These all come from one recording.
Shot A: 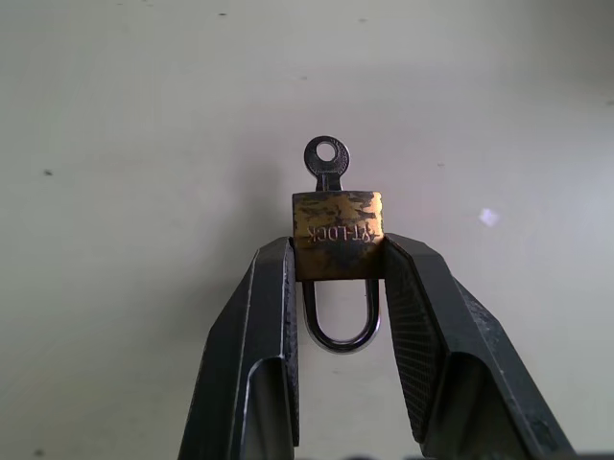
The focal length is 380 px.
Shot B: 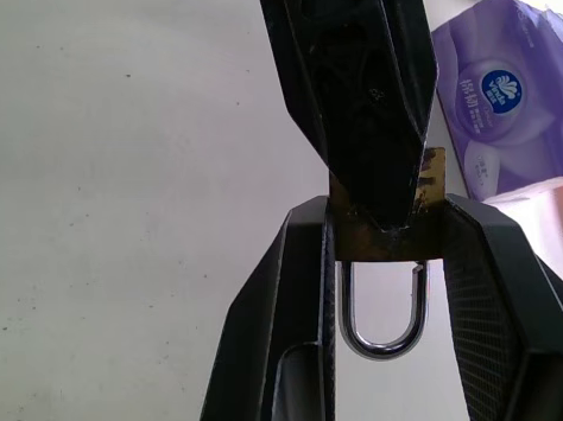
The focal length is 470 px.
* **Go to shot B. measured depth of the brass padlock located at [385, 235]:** 0.095 m.
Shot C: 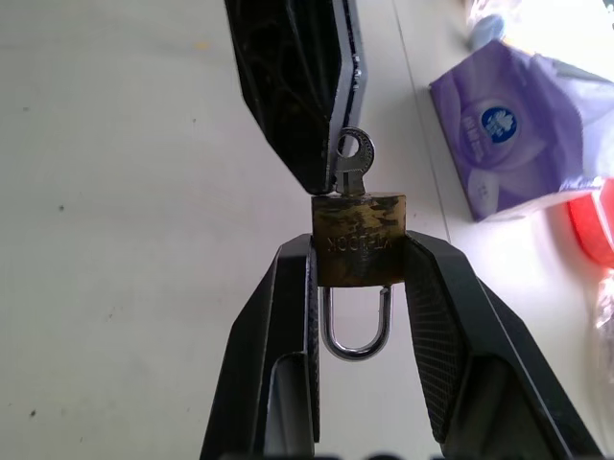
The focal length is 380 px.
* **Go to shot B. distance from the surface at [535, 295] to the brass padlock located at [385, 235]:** 0.035 m.
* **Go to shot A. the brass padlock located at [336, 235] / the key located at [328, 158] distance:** 0.024 m.
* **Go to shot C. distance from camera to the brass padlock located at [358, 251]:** 0.094 m.
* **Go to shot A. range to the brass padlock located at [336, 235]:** 0.095 m.
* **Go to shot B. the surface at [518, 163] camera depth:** 0.270 m.
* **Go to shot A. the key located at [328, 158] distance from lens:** 0.106 m.
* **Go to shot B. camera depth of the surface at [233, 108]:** 0.207 m.
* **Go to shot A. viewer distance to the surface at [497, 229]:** 0.128 m.
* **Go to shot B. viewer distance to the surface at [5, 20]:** 0.157 m.
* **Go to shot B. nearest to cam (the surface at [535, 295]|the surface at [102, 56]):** The surface at [535, 295].
